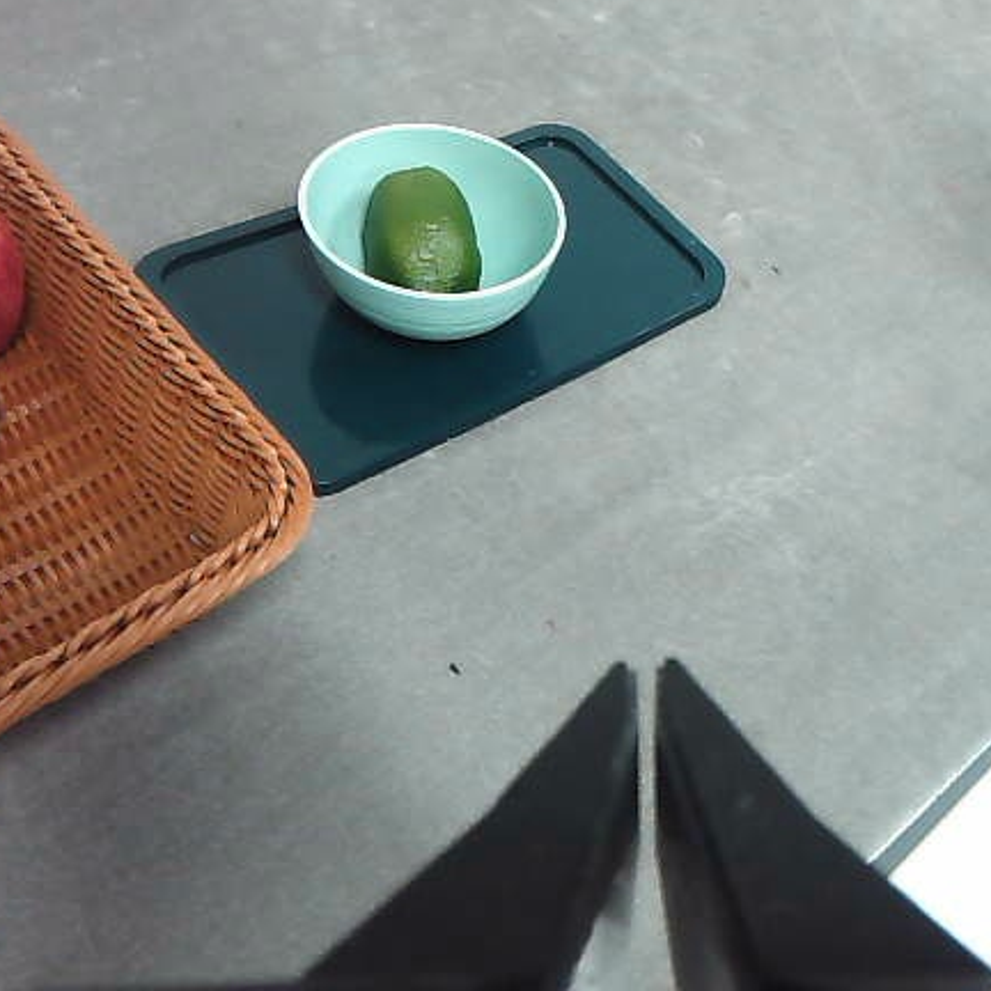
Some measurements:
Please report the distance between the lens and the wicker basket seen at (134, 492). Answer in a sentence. Seen from the camera, the wicker basket seen at (134, 492) lies at a depth of 41.6 centimeters.
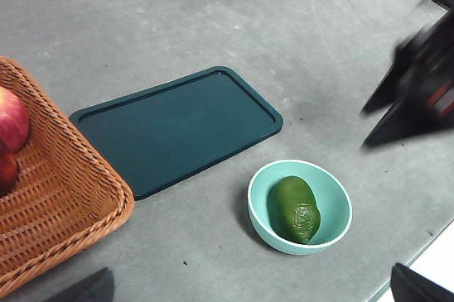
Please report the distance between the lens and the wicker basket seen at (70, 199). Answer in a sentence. Seen from the camera, the wicker basket seen at (70, 199) lies at a depth of 41.5 centimeters.
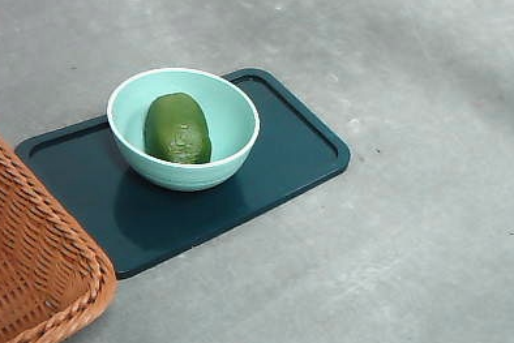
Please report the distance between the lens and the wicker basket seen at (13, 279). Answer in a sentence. Seen from the camera, the wicker basket seen at (13, 279) lies at a depth of 41.6 centimeters.
